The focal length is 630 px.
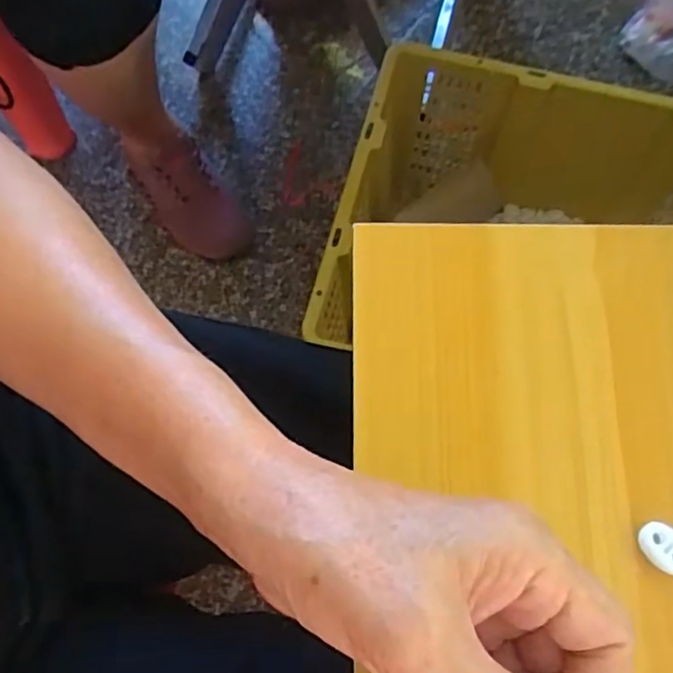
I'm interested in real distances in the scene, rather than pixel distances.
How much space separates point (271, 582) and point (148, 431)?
68mm

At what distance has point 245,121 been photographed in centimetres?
95.1

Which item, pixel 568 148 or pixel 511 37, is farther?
pixel 511 37

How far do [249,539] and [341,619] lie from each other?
0.038m

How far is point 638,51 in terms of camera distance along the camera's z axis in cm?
93.4

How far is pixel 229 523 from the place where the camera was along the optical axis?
0.189m

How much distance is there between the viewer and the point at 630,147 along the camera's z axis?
721 mm

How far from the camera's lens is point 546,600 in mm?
176

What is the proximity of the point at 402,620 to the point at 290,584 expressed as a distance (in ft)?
0.113

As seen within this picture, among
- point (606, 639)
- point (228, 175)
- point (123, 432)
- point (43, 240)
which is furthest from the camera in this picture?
point (228, 175)

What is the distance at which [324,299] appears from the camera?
2.011 feet

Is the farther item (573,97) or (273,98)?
(273,98)

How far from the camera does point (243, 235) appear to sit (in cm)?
91.0

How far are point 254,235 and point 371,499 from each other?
0.753 m

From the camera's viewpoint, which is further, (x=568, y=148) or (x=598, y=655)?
(x=568, y=148)

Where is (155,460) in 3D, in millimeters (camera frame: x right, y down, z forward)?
(-62, 43, 212)

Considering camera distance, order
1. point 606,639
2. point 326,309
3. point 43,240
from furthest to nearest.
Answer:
point 326,309 > point 43,240 > point 606,639

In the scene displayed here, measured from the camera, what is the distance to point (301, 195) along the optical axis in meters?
0.904

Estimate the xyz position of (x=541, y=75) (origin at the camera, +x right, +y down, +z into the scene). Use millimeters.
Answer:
(210, -262, 678)

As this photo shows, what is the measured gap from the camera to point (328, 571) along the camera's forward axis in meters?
0.167

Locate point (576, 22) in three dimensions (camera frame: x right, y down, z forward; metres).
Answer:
(0.354, -0.456, 0.989)

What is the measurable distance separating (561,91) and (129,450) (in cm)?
62.1

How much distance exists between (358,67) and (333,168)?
0.519ft
